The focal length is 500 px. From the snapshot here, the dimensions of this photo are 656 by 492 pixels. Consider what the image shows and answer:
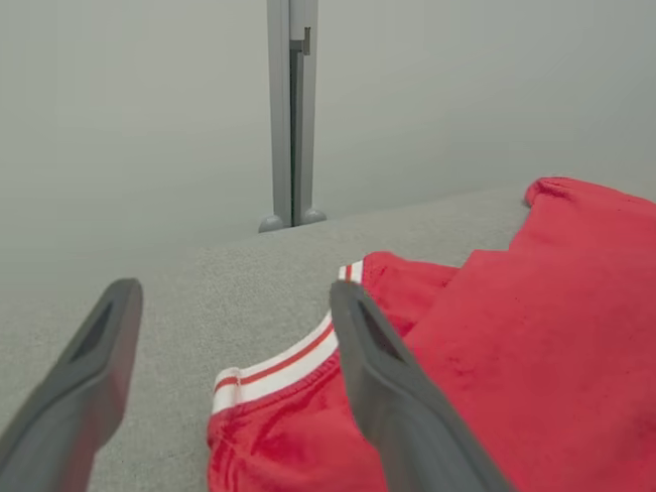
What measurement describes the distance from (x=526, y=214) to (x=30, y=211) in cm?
57.5

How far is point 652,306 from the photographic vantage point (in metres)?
0.273

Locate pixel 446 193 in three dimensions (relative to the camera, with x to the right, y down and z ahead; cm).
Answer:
(19.7, -8.8, 87.5)

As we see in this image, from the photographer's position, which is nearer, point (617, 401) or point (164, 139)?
point (617, 401)

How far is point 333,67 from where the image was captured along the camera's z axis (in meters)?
0.694

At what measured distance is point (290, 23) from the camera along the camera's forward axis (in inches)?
25.70

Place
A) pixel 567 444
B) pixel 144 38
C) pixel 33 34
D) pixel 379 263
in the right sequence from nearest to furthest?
pixel 567 444 < pixel 379 263 < pixel 33 34 < pixel 144 38

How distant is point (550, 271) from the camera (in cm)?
28.5

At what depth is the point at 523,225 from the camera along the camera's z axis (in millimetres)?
437

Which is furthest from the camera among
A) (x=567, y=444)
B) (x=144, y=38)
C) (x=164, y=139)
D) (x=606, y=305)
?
(x=164, y=139)

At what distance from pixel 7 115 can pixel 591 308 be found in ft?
1.988

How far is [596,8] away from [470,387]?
817mm

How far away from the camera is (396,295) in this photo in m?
0.311

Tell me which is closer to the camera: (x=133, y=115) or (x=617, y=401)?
(x=617, y=401)

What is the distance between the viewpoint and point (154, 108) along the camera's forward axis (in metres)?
0.611

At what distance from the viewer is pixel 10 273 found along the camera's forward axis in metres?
0.614

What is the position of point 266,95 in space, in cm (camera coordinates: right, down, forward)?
(-8.3, -20.4, 67.1)

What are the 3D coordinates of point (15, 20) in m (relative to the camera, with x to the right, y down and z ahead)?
(-0.344, -0.252, 0.506)

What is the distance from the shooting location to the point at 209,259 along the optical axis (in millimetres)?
403

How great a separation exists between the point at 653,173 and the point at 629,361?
43.7cm

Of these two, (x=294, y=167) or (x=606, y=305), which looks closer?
(x=606, y=305)

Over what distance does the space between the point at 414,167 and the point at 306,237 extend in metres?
0.436

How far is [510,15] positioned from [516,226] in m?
0.464
